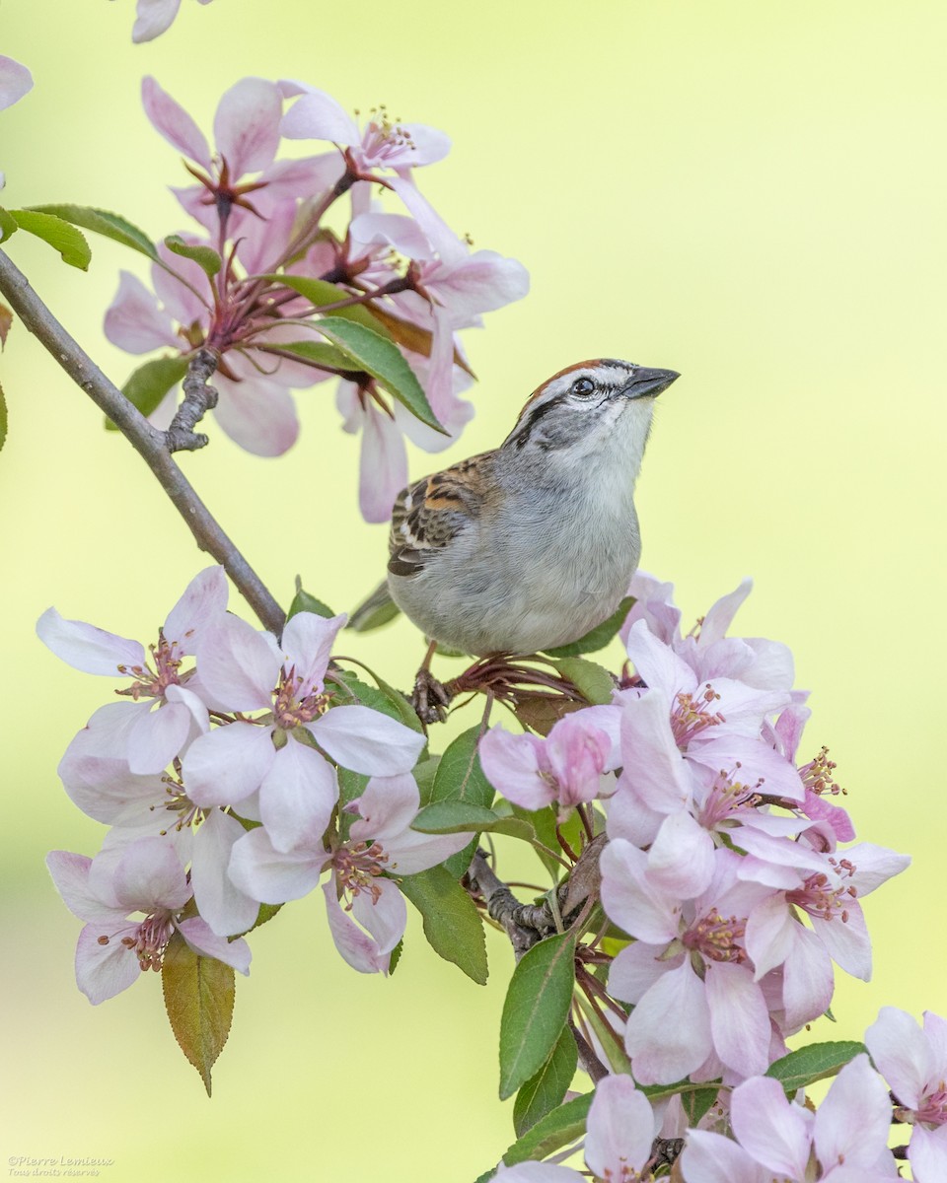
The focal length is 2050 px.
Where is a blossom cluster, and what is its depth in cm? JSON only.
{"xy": [708, 842], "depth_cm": 37.9}
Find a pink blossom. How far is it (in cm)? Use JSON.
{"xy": [285, 728], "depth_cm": 39.8}
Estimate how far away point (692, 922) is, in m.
0.39
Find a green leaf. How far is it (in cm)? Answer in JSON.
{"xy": [535, 1009], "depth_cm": 38.7}
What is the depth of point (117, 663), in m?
0.41
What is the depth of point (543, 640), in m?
0.55
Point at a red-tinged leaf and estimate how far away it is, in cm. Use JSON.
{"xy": [197, 1004], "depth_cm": 41.4}
